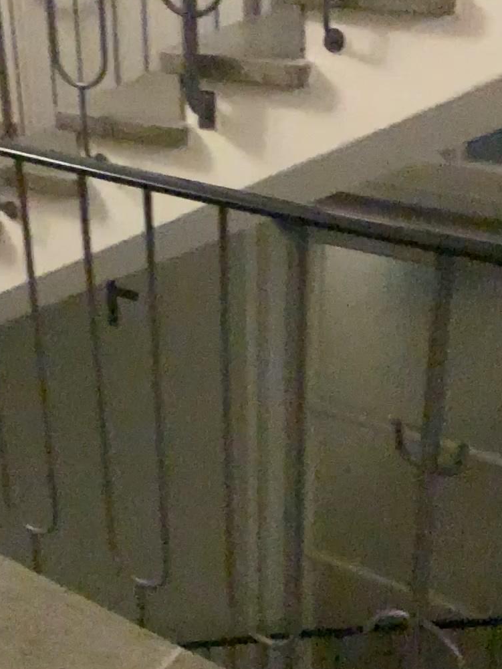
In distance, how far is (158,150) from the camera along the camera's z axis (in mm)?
2459

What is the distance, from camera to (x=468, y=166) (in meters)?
4.22

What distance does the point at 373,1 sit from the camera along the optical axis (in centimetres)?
209

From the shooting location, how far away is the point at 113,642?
2021 mm

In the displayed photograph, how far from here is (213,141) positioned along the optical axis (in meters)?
2.37

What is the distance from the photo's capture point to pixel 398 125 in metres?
2.23

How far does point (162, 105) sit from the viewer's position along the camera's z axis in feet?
8.68

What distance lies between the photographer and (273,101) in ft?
7.52
